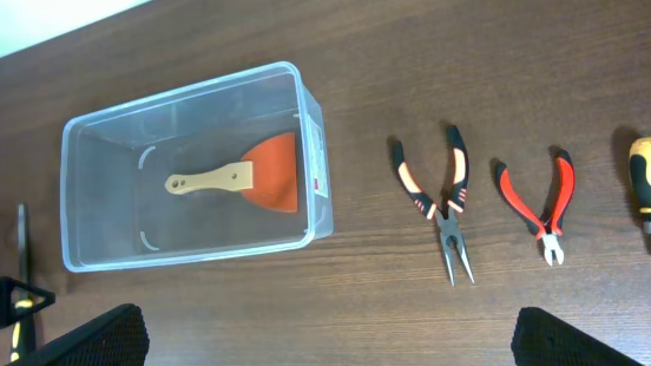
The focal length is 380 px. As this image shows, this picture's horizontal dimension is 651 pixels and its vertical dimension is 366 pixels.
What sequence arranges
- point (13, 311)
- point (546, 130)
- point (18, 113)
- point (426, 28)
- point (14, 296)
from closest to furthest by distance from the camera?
1. point (546, 130)
2. point (426, 28)
3. point (13, 311)
4. point (14, 296)
5. point (18, 113)

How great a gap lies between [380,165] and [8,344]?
635 mm

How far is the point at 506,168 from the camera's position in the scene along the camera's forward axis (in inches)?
15.21

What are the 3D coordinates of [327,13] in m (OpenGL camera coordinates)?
(0.002, 0.215, -0.487)

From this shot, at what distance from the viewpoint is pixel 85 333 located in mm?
75

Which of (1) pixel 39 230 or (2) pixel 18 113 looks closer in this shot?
(1) pixel 39 230

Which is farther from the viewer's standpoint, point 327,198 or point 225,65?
point 225,65

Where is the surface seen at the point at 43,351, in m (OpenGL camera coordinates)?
(-0.051, -0.030, -0.068)

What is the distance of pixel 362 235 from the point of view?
1.425 ft

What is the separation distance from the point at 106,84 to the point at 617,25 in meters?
0.670

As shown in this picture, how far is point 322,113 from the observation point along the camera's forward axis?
0.470 metres

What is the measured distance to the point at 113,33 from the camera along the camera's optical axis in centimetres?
60.5

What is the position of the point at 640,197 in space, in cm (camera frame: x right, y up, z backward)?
(28.5, -1.3, -33.9)

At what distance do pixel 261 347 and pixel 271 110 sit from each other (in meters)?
0.289

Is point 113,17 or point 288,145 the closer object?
point 288,145

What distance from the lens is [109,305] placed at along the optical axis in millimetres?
539

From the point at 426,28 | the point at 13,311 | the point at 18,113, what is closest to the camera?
the point at 426,28

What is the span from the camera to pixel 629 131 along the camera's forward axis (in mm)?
364

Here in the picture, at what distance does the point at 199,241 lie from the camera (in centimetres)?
50.3

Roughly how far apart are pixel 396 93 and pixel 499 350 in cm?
29.2

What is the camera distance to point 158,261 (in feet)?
1.316

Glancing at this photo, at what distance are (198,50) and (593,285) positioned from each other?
21.80 inches

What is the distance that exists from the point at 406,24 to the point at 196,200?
1.137 ft
